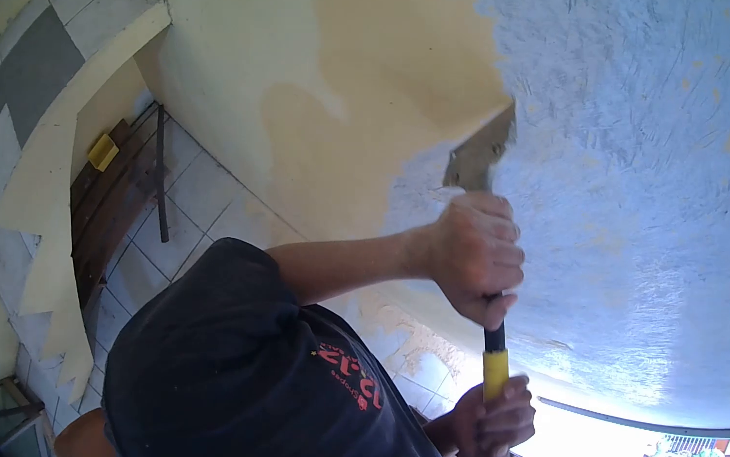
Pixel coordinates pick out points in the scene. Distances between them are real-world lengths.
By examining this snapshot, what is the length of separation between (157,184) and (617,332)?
171.1 centimetres

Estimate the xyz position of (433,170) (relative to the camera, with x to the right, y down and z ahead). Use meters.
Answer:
(0.082, -0.070, 0.351)

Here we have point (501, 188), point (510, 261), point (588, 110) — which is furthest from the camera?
point (501, 188)

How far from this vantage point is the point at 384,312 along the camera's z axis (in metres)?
1.530

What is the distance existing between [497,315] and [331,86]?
30.0 centimetres

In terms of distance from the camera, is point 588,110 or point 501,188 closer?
point 588,110

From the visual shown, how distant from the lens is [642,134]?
0.136 metres

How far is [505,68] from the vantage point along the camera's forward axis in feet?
0.591

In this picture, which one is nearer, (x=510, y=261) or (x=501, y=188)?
(x=510, y=261)

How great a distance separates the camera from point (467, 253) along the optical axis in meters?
0.213

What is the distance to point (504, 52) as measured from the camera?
0.169 meters

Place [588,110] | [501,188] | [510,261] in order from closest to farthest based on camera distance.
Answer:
[588,110] < [510,261] < [501,188]

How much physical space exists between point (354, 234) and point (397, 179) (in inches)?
15.03

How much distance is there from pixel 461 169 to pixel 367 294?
1.295 m

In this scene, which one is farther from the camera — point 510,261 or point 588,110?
point 510,261

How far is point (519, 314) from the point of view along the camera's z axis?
575 millimetres

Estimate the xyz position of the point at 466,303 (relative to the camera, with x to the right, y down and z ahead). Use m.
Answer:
(0.082, 0.062, 0.230)

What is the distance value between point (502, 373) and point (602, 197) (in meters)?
0.183

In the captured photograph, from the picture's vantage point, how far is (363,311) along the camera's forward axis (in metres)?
1.508

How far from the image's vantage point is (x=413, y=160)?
0.355 meters

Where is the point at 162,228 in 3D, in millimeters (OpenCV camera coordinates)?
(-930, 18, 1146)

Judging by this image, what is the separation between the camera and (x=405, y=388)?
5.180 ft

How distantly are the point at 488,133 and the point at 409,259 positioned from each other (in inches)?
5.36
